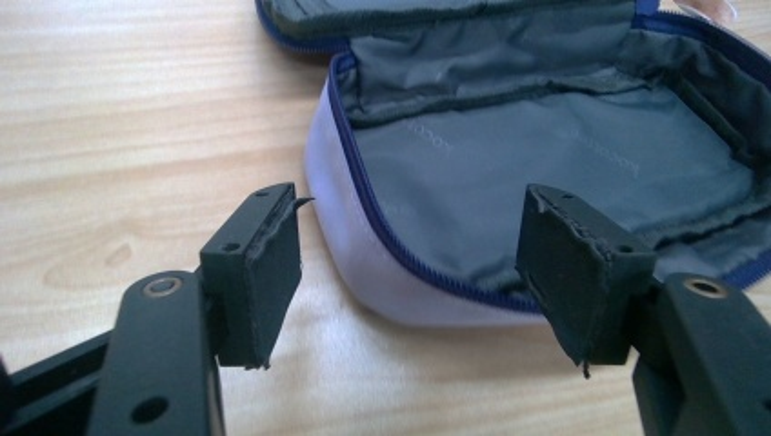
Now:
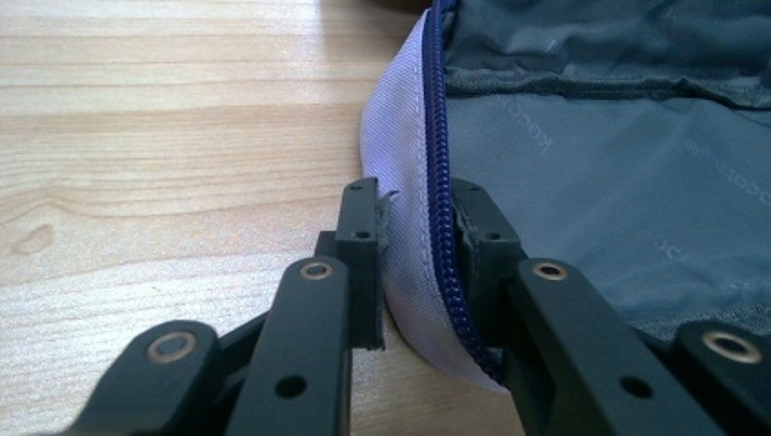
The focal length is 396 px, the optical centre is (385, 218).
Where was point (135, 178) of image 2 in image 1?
[182, 208]
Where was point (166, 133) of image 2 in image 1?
[200, 175]
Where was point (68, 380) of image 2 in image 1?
hidden
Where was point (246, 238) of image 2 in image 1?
hidden
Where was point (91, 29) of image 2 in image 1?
[142, 105]
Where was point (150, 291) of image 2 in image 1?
hidden
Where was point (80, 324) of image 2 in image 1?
hidden
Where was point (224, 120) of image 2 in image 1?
[241, 162]
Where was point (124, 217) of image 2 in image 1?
[177, 235]
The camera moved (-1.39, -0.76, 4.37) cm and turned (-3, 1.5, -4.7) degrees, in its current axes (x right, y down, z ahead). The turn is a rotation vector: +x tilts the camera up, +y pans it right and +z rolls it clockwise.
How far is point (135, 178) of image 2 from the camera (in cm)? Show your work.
Same point in image 1: (182, 208)
Lens distortion: small
Corrected for the turn = (182, 208) rotated by (3, -1.5, 4.7) degrees = (170, 170)
Parallax in x = 170 − 135 = 35 px
Pixels from centre = 170 − 385 = -215 px
Depth = (focal length × move right − pixels from centre × move ahead) ÷ parallax = (396 × (-1.39) − (-215) × 4.37) ÷ 35 = (-550.44 − (-939.55)) ÷ 35 = 389.11 ÷ 35 = 11.1 cm
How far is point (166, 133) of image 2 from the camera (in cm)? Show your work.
Same point in image 1: (200, 175)
Lens distortion: small
Corrected for the turn = (200, 175) rotated by (3, -1.5, 4.7) degrees = (191, 137)
Parallax in x = 191 − 166 = 25 px
Pixels from centre = 191 − 385 = -194 px
Depth = (focal length × move right − pixels from centre × move ahead) ÷ parallax = (396 × (-1.39) − (-194) × 4.37) ÷ 25 = (-550.44 − (-847.78)) ÷ 25 = 297.34 ÷ 25 = 11.9 cm
